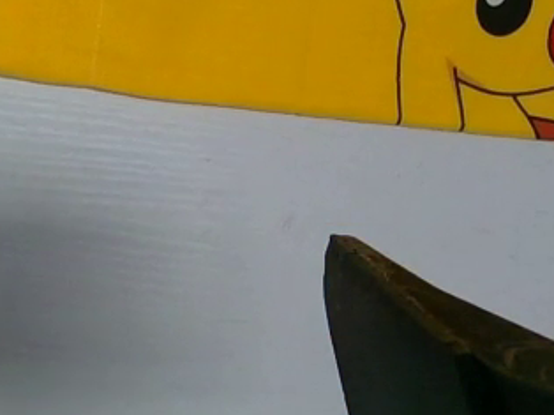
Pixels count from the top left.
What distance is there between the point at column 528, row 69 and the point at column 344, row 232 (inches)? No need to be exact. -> 5 inches
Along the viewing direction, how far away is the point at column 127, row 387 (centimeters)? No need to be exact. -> 31 centimeters
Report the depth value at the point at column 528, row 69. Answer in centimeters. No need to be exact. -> 35 centimeters
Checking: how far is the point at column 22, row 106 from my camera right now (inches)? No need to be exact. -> 10 inches
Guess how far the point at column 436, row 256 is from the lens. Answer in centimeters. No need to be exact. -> 35 centimeters
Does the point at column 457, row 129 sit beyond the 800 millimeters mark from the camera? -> nope
